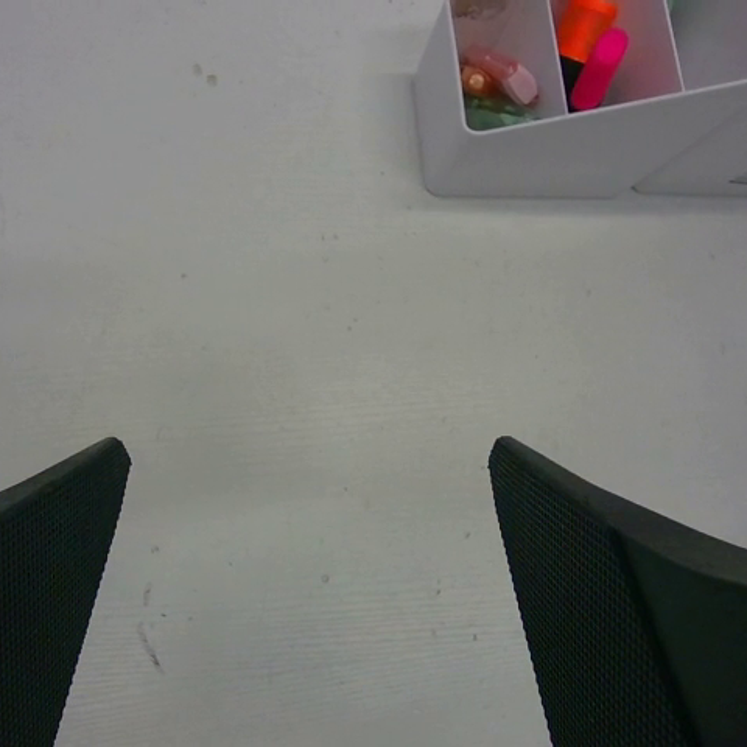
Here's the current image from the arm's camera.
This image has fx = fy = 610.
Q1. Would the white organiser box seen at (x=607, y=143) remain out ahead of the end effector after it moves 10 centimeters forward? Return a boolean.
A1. true

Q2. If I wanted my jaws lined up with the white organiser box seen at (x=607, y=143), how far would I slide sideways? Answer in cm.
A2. 16.2 centimeters to the right

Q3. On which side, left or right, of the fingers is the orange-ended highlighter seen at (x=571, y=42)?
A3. right

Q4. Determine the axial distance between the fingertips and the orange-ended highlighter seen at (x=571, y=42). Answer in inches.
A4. approx. 11.6 inches

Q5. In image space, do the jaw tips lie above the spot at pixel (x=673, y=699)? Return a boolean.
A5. true

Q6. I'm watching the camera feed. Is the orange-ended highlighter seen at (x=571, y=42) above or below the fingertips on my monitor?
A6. above

